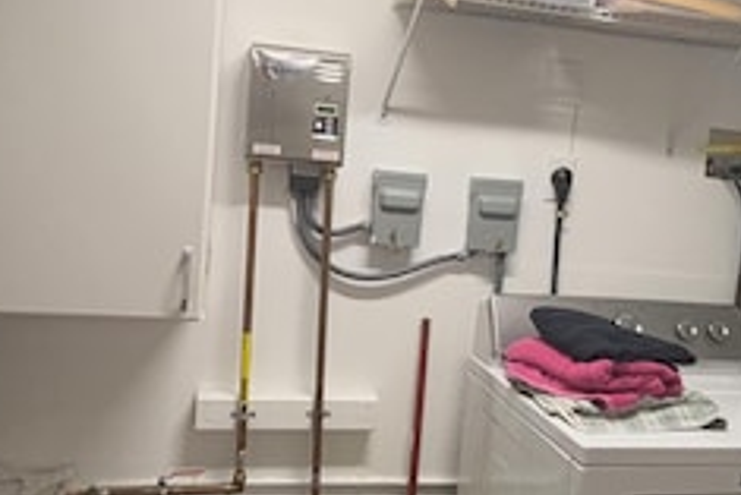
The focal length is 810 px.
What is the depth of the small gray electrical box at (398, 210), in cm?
222.7
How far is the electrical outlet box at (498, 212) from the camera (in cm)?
230.5
